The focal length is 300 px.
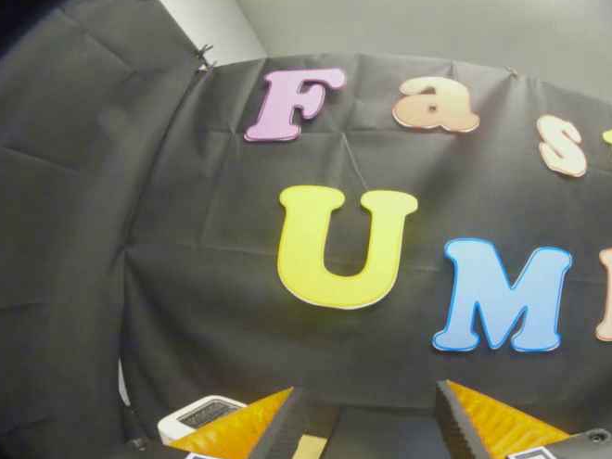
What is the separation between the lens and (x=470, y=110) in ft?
2.413

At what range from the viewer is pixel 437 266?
66.2 centimetres

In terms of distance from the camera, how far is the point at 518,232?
620 mm

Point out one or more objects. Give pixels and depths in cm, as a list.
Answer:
- white toaster [199, 414]: 49.9 cm
- oven [385, 454]: 34.3 cm

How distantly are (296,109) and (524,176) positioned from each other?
73.8 cm

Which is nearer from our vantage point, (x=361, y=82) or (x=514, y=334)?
(x=514, y=334)

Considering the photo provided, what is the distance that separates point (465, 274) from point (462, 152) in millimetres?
382

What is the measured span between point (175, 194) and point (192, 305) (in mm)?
390

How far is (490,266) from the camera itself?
2.031 ft

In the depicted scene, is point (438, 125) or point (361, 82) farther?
point (361, 82)

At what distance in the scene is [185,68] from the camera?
3.246ft

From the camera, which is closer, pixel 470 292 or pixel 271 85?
pixel 470 292

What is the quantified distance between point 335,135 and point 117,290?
0.838 metres

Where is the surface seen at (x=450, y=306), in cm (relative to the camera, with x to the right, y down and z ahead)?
(34.2, 20.8, 62.6)

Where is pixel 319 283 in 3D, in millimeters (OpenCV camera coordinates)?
(31, 149, 716)

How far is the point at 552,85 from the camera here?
2.213 feet

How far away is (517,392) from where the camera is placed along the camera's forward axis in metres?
0.500

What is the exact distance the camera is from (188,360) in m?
0.762
